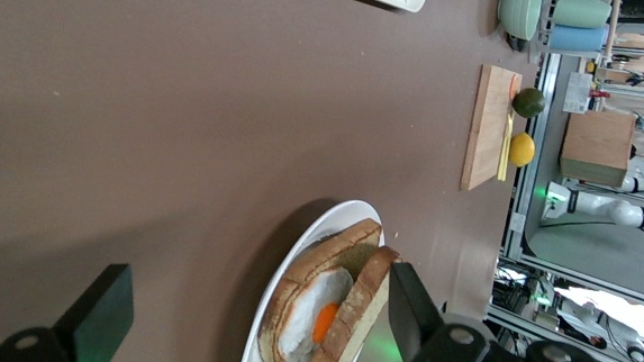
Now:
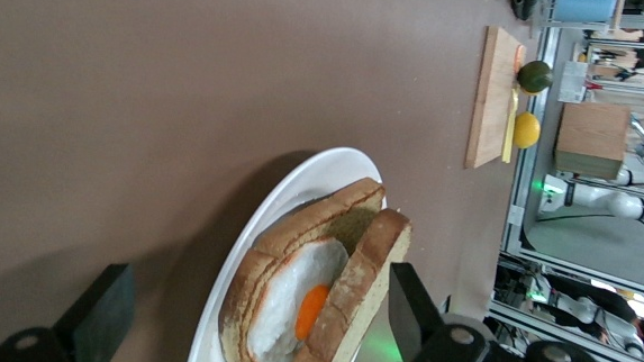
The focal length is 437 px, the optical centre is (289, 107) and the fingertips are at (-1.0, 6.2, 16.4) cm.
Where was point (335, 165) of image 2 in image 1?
[343, 213]
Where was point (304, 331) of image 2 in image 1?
[319, 337]
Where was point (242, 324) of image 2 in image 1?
[275, 331]
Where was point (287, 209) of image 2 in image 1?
[307, 245]
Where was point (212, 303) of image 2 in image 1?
[258, 319]
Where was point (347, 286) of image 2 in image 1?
[351, 306]
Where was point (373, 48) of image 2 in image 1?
[376, 112]
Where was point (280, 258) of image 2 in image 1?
[302, 284]
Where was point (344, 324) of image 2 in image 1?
[348, 333]
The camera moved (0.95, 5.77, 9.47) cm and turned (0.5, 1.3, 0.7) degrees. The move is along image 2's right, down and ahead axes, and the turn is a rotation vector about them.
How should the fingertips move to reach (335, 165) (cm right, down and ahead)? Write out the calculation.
Match in image 1: (343, 213)
Lens distortion: small
Corrected for the turn = (343, 213) rotated by (-0.5, -1.3, -0.7) degrees = (334, 216)
Shift in y = 216 - 165 = 51 px
Pixels from centre = 216 - 107 = 109 px
Depth = (focal length * move down - pixels from centre * move ahead) / shift = (437 * 5.77 - 109 * 9.47) / 51 = (2521.49 - 1032.23) / 51 = 1489.26 / 51 = 29.2 cm
Right of the camera = (x - centre x) * depth / focal length = (335 - 289) * 29.2 / 437 = 3.1 cm
Down from the camera = (y - centre y) * depth / focal length = (165 - 107) * 29.2 / 437 = 3.9 cm
Offset = (right, down, depth) - fingertips = (3.1, 3.9, 29.2) - (-1.0, 6.2, 16.4) = (4.1, -2.3, 12.8) cm
Is that point where the fingertips would close? no
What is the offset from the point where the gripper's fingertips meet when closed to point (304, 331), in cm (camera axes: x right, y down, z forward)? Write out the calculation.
Match in image 1: (319, 337)
Lens distortion: small, but the parallax is too slight for a reliable depth
Depth by eye ≈ 26.8 cm
Right of the camera = (x - centre x) * depth / focal length = (304 - 289) * 26.8 / 437 = 0.9 cm
Down from the camera = (y - centre y) * depth / focal length = (331 - 107) * 26.8 / 437 = 13.7 cm
Offset = (right, down, depth) - fingertips = (0.9, 13.7, 26.8) - (-1.0, 6.2, 16.4) = (1.9, 7.5, 10.4) cm
Is that point where the fingertips would close? no
